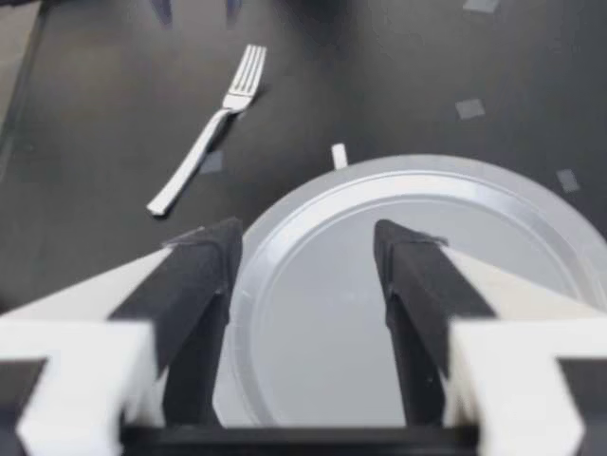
So how much further back is the point at x=341, y=67 than the point at x=585, y=215, then? I need it in inches. Answer: About 5.7 in
Could you estimate how far the fork @ x=204, y=134 is from the camera? I need it in inches. Answer: About 20.6 in
How do the point at x=430, y=39 and the plate @ x=492, y=190 compare, which is closer to the camera? Answer: The plate @ x=492, y=190
Tell me which of the point at x=520, y=44 and the point at x=334, y=252 sits nearer to the lens. Answer: The point at x=334, y=252
